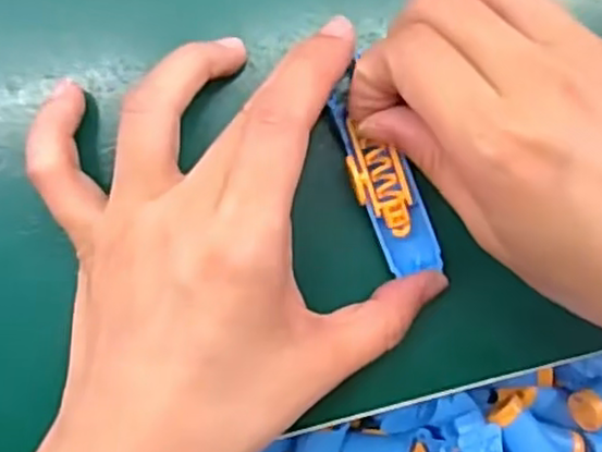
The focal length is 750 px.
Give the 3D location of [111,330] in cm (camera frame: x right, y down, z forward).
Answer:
(-5.3, 3.0, 22.1)

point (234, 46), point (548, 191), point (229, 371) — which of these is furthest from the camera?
point (234, 46)

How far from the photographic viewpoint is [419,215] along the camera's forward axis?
251mm

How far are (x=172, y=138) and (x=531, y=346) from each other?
14.3cm

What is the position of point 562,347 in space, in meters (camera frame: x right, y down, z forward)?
(0.093, 0.043, 0.261)

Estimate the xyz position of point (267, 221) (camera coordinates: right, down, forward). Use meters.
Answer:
(-0.009, -0.001, 0.207)

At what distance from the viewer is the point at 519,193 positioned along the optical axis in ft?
0.62

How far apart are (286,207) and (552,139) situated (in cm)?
7.4

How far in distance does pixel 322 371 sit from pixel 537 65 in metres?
0.11

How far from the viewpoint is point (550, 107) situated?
0.615 feet

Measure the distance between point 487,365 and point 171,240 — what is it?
12.3 centimetres

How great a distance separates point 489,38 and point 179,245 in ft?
0.33

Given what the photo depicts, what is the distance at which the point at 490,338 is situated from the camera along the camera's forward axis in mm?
262

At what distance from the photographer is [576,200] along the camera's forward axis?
188mm

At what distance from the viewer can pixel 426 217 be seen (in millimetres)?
251

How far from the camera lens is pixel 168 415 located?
20.9 cm

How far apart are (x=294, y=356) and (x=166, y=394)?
38mm

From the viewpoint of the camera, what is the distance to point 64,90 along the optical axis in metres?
0.24

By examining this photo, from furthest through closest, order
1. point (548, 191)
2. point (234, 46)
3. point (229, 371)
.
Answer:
point (234, 46) > point (229, 371) > point (548, 191)

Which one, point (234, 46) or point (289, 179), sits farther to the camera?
point (234, 46)

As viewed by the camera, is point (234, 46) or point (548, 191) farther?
point (234, 46)

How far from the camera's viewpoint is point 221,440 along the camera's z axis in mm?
212
